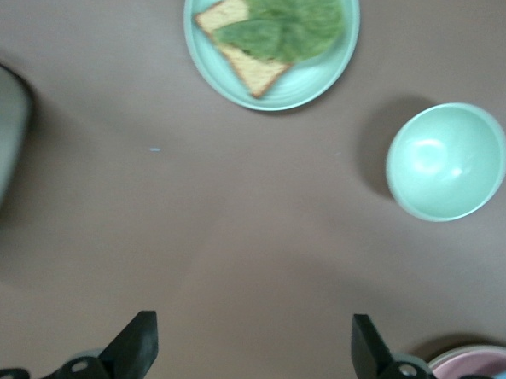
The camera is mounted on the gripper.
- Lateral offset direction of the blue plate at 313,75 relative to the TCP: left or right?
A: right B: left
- A: right
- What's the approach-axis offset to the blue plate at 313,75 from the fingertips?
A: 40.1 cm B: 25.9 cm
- B: 25.9 cm
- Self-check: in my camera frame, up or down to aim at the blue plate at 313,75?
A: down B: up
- B: up
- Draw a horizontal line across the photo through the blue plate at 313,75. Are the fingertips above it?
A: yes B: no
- B: no
